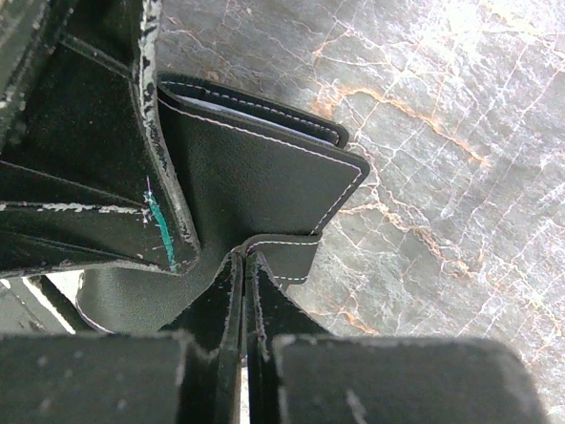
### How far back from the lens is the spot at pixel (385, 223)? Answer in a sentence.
The camera is 17.5 cm from the spot at pixel (385, 223).

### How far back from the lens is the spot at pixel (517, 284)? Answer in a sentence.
The camera is 18.2 cm from the spot at pixel (517, 284).

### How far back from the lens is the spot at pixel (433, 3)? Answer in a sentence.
The camera is 16.1 cm from the spot at pixel (433, 3).

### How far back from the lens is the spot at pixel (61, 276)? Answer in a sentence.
The camera is 17.5 cm from the spot at pixel (61, 276).

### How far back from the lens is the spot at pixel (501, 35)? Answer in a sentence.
The camera is 16.4 cm from the spot at pixel (501, 35).

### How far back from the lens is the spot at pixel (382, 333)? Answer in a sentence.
The camera is 18.4 cm from the spot at pixel (382, 333).

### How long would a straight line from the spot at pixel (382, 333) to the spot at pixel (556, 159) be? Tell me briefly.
Close to 10.0 cm.

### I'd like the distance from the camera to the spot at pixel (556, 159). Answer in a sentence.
Its depth is about 17.3 cm.

